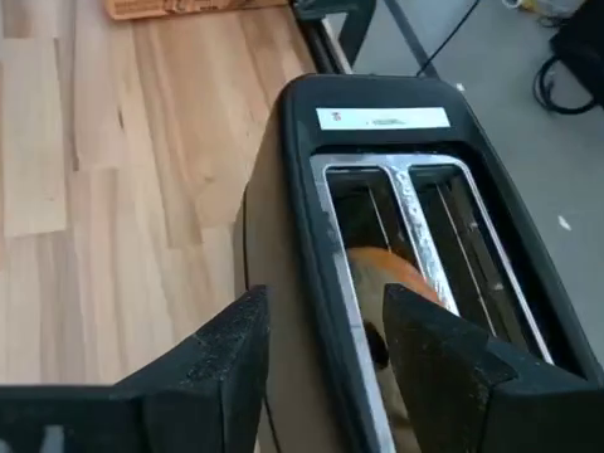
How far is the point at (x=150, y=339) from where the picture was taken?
283 mm
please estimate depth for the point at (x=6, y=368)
254 mm
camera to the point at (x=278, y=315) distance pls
199 mm
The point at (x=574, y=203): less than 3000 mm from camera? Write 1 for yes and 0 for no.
1
